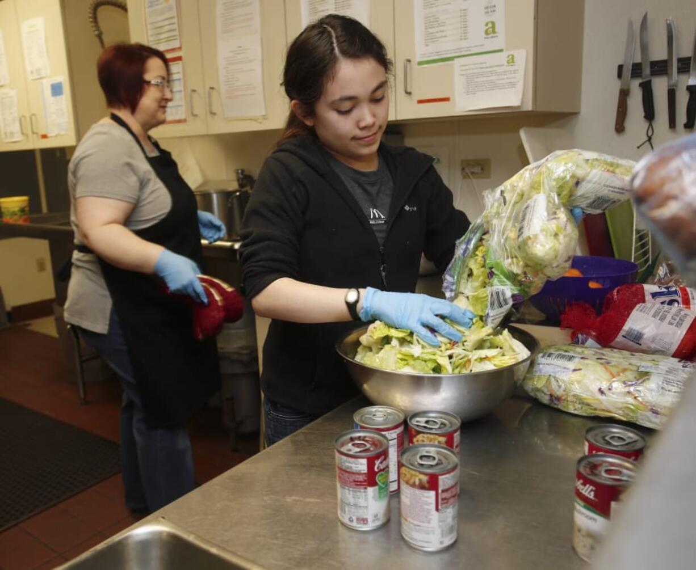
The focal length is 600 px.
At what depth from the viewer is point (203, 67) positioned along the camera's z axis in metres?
2.54

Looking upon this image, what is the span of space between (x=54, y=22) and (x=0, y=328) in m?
2.36

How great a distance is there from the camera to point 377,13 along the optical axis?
1964 mm

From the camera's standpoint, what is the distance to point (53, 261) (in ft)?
10.9

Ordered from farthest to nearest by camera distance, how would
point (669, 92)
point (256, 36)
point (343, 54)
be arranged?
point (256, 36) → point (669, 92) → point (343, 54)

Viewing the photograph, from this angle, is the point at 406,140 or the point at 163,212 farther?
the point at 406,140

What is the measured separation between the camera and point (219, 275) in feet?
9.47

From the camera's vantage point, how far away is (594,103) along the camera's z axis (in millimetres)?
1928

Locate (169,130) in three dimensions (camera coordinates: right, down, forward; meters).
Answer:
(-0.82, -0.71, 2.74)

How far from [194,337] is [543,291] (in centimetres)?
112

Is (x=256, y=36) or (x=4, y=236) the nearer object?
(x=256, y=36)

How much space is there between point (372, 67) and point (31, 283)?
4.35 metres

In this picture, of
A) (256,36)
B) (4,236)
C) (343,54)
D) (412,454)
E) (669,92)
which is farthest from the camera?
(4,236)

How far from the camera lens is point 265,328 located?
2178mm

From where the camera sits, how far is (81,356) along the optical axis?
3.12 m

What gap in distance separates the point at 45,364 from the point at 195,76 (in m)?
2.15

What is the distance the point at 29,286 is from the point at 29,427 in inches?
85.2

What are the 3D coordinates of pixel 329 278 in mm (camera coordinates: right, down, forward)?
(-38, -14, 1216)

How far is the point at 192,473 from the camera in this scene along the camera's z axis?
1.99m

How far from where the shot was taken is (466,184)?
2.24 metres

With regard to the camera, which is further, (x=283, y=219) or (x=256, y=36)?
(x=256, y=36)

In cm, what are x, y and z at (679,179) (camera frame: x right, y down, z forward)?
(16, -5, 28)

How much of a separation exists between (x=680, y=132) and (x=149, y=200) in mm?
1597
